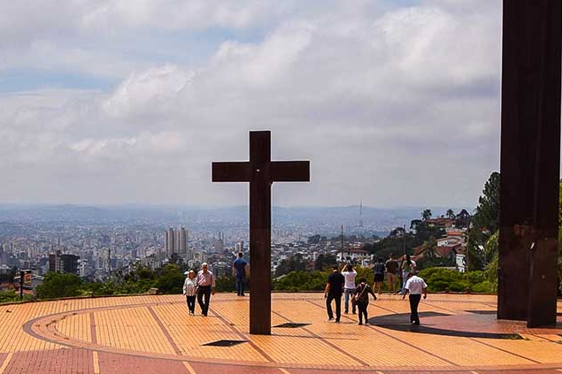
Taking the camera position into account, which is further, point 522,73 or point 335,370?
point 522,73

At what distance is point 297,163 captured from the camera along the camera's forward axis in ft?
63.5

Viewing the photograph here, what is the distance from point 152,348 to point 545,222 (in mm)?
9682

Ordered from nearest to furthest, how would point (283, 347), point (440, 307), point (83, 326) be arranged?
1. point (283, 347)
2. point (83, 326)
3. point (440, 307)

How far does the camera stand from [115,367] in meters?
14.9

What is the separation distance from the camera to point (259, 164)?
1930 centimetres

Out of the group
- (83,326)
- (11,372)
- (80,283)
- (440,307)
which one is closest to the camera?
(11,372)

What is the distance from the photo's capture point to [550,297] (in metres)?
20.4

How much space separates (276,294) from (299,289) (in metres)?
3.00

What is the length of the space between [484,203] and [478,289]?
135 ft

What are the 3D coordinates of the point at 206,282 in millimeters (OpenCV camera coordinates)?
(-2054, 2643, 23565)

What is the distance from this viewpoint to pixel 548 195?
20459 millimetres

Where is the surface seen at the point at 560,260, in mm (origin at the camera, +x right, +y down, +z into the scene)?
(10098, 2683, 31370)

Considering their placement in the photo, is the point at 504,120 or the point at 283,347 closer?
the point at 283,347

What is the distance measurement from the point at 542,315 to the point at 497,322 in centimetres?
141

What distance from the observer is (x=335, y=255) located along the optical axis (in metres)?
64.2

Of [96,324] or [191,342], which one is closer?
[191,342]

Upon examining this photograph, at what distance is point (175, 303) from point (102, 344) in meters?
9.29

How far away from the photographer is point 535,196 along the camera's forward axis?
20.5 metres

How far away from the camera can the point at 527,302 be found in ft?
70.0

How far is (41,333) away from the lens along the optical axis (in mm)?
19355

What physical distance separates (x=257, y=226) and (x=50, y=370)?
6.30 meters

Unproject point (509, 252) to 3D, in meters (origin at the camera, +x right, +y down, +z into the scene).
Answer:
(5.61, 1.63, 21.33)
